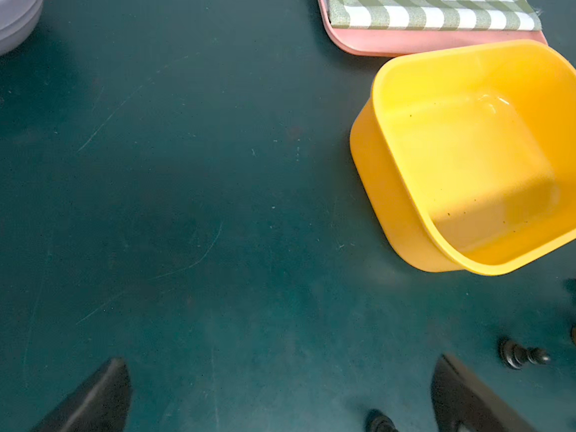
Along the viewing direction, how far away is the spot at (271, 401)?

21.9 centimetres.

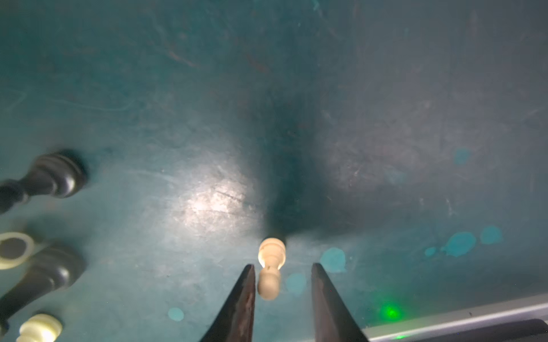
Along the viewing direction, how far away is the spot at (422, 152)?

9.9 centimetres.

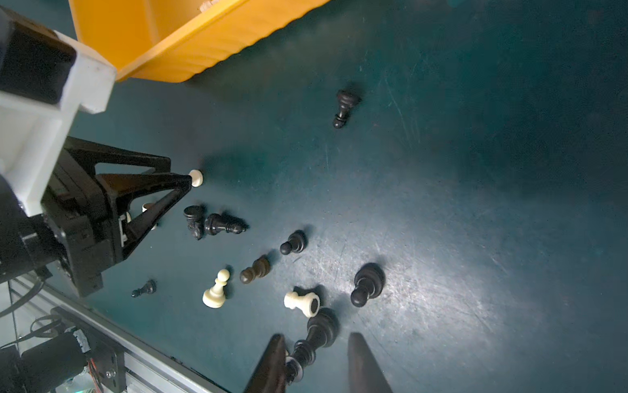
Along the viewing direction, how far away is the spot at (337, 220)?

21.3 centimetres.

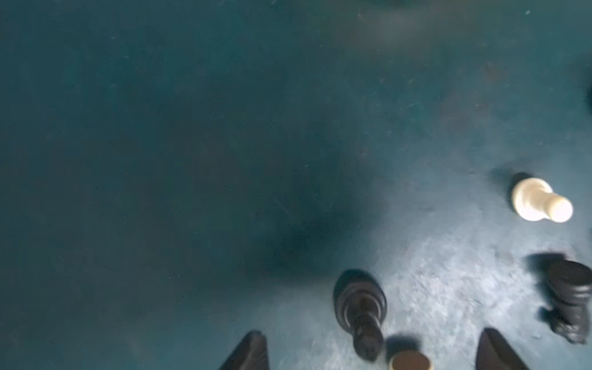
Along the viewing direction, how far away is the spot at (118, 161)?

14.9 centimetres.

